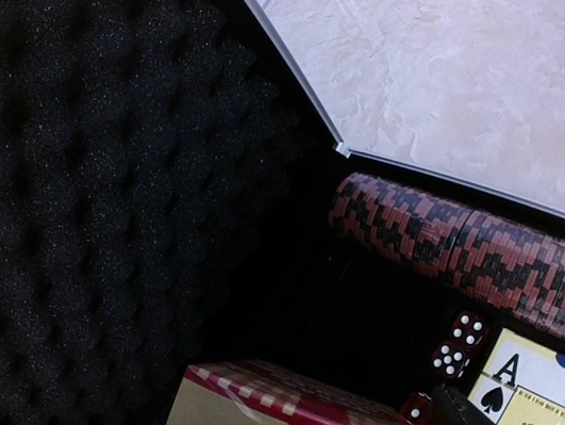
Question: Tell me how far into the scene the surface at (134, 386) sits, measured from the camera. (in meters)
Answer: 0.167 m or so.

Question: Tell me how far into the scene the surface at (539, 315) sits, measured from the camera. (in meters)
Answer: 0.119 m or so.

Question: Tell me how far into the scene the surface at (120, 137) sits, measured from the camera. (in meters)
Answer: 0.123 m or so.

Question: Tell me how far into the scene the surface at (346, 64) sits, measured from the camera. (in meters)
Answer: 0.302 m or so.

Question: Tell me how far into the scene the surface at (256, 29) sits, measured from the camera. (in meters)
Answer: 0.134 m or so.

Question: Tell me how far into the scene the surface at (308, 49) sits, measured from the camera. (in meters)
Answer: 0.343 m or so.

